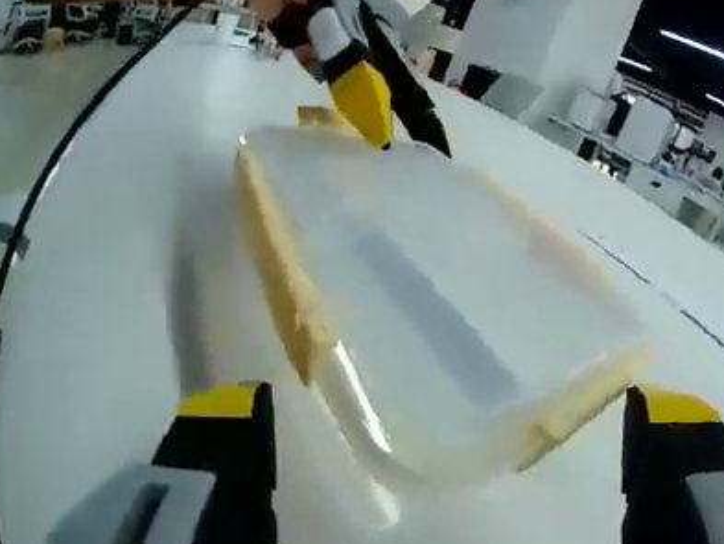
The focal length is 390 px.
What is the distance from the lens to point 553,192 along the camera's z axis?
0.576m

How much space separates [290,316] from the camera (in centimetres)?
11.2

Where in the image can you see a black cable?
(109, 85)

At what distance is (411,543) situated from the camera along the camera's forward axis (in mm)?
121

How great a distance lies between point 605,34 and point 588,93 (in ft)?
3.098

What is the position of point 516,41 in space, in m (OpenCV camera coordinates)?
(1.222, -1.920, 2.630)

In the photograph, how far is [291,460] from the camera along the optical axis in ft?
0.468

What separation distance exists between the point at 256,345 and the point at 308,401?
3.9cm

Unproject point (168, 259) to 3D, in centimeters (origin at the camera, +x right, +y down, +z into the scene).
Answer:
(-11.9, -0.4, 21.7)

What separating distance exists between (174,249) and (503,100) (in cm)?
193.9

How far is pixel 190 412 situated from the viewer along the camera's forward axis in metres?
0.099

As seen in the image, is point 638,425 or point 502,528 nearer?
point 638,425

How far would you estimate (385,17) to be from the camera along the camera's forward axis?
24.7cm

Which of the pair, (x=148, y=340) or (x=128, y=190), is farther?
(x=128, y=190)

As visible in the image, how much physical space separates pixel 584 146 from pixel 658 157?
76.5 cm

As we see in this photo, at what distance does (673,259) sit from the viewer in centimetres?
48.4

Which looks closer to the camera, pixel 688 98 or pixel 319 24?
pixel 319 24

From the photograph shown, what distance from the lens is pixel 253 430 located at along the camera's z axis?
9.2cm
